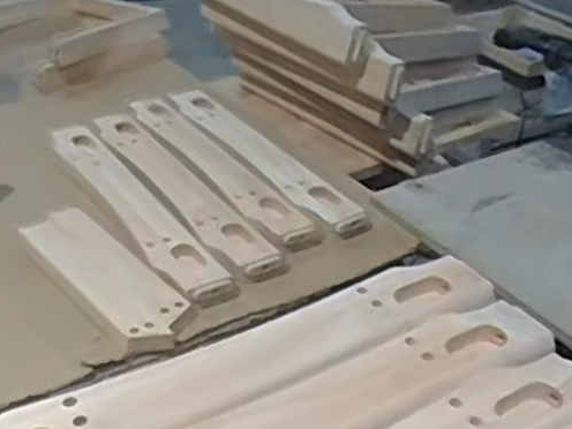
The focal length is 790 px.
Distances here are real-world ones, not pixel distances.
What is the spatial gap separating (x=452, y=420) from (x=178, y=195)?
61.6 centimetres

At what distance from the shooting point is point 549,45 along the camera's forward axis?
2.230 metres

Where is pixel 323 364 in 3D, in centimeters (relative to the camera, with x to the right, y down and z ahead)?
(3.0, 12.1, 63.2)

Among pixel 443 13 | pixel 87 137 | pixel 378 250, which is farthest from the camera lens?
pixel 443 13

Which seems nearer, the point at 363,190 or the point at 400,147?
the point at 363,190

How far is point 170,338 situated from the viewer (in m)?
0.845

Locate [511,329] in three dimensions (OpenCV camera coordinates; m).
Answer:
(0.194, 0.099, 0.675)

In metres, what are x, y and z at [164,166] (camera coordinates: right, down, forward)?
(-0.181, -0.071, 1.172)

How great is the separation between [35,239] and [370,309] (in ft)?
1.663

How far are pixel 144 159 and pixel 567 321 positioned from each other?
2.328ft

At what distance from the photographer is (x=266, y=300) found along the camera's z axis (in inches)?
36.96

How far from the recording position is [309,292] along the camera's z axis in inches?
37.79

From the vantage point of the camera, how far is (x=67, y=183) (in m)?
1.142

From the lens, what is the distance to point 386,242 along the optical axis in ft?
3.313

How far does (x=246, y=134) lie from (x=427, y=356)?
702 mm

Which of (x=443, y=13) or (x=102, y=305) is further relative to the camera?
(x=443, y=13)

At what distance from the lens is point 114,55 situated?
1.744 m

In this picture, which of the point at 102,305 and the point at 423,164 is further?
the point at 423,164

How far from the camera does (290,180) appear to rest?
44.59 inches

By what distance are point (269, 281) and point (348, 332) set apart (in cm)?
31.6

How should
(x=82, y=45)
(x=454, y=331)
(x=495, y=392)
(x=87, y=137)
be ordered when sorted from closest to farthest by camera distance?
(x=495, y=392), (x=454, y=331), (x=87, y=137), (x=82, y=45)

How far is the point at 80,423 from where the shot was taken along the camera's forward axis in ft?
1.890

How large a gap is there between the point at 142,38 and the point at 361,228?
0.915 m
